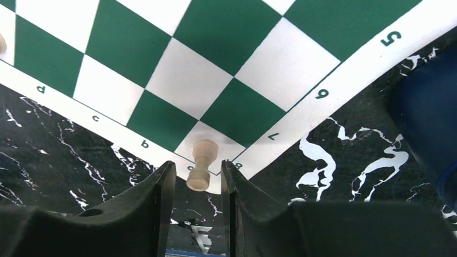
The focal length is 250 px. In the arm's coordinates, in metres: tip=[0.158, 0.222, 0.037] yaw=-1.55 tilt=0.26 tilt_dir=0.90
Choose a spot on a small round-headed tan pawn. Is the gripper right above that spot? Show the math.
Small round-headed tan pawn: pixel (205, 152)
Spot straight below the gripper: (196, 166)
Offset right in the picture ≈ 0.002 m
Offset up in the picture ≈ -0.002 m
Picture right, in the arm's axes = (cos(yaw), sin(yaw)) = (cos(-1.55), sin(-1.55)) = (0.021, -1.000)
Picture up, in the arm's axes = (-sin(yaw), cos(yaw)) = (1.000, 0.021)
Move = offset right × picture right + offset up × picture up = 0.002 × (0.021, -1.000) + (-0.002) × (1.000, 0.021) = (-0.002, -0.002) m
Goal = tip + move = (0.158, 0.222) + (-0.002, -0.002) = (0.156, 0.220) m
Length of the move = √((-0.002)² + (-0.002)²) = 0.003 m
Lined up (within 0.02 m)? 0.003 < 0.02, so yes
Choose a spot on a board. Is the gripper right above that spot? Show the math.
Board: pixel (170, 70)
Spot straight below the gripper: (196, 166)
Offset right in the picture ≈ -0.018 m
Offset up in the picture ≈ 0.048 m
Picture right, in the arm's axes = (cos(yaw), sin(yaw)) = (cos(-1.55), sin(-1.55)) = (0.021, -1.000)
Picture up, in the arm's axes = (-sin(yaw), cos(yaw)) = (1.000, 0.021)
Move = offset right × picture right + offset up × picture up = -0.018 × (0.021, -1.000) + 0.048 × (1.000, 0.021) = (0.048, 0.019) m
Goal = tip + move = (0.158, 0.222) + (0.048, 0.019) = (0.206, 0.241) m
Length of the move = √(0.048² + 0.019²) = 0.052 m
Lined up (within 0.02 m)? 0.052 ≥ 0.02, so no
